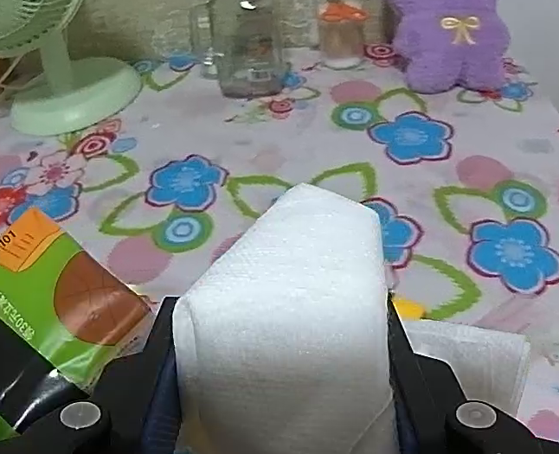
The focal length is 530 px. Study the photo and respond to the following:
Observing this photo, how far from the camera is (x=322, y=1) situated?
0.647 metres

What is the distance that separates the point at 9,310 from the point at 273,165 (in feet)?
1.245

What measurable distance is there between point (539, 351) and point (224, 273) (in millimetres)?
281

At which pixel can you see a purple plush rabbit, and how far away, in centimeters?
(446, 3), 52.6 centimeters

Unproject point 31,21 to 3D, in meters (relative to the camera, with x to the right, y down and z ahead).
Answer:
(-0.244, -0.197, 0.454)

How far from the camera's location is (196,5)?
0.653 metres

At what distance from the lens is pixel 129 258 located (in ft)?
1.342

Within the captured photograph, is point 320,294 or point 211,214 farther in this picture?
point 211,214

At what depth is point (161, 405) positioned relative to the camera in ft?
0.287

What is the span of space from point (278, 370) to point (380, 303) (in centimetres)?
2.4

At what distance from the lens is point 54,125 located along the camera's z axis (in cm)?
56.5

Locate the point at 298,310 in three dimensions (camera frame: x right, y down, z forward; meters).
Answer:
(0.003, 0.015, 0.097)

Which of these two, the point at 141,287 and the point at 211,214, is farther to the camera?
the point at 211,214

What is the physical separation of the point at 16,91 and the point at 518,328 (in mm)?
674

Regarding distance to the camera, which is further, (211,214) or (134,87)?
(134,87)

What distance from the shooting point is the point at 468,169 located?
1.507 ft

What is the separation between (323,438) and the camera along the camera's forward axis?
84 millimetres

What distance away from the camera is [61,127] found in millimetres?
566
